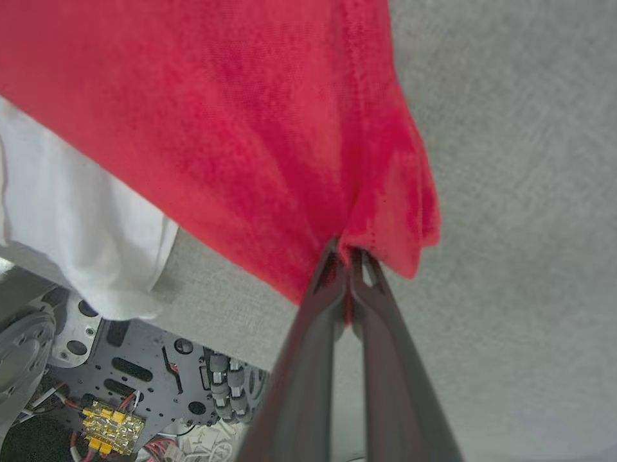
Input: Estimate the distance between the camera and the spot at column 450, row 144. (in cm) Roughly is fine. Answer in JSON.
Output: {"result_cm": 13}
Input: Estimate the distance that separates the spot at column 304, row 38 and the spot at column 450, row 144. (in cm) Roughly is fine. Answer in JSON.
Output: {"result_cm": 7}
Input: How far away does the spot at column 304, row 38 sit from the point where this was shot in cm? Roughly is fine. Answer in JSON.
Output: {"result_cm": 12}
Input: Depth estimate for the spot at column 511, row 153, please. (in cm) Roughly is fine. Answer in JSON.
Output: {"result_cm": 13}
